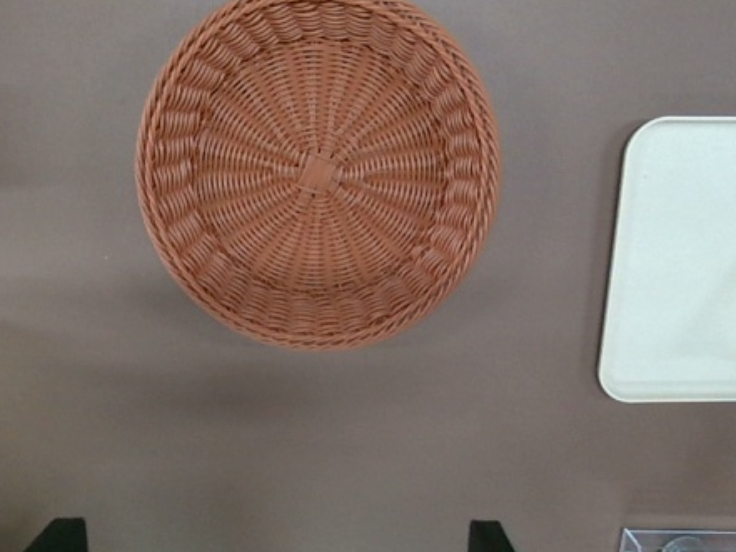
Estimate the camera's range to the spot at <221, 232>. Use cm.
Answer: 57.3cm
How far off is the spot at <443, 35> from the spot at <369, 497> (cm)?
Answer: 43.8cm
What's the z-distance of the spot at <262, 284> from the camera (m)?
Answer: 0.582m
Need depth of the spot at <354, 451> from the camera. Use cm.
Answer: 64.1cm
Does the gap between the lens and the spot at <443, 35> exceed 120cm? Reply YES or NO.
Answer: NO
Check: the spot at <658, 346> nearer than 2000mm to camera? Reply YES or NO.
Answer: YES
